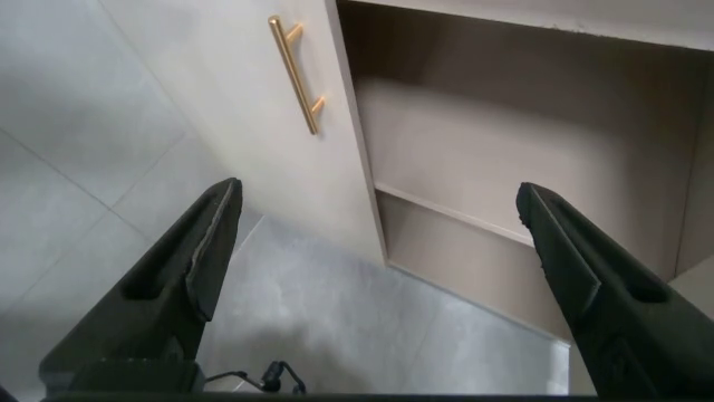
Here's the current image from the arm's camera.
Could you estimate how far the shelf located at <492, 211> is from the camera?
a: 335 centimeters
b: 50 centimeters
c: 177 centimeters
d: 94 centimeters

b

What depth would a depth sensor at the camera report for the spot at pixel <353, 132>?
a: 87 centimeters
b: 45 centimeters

b

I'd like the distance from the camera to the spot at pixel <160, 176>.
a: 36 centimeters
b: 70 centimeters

b

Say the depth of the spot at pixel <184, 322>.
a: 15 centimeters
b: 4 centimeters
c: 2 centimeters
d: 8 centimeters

d

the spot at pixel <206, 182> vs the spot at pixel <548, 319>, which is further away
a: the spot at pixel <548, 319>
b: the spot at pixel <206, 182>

b

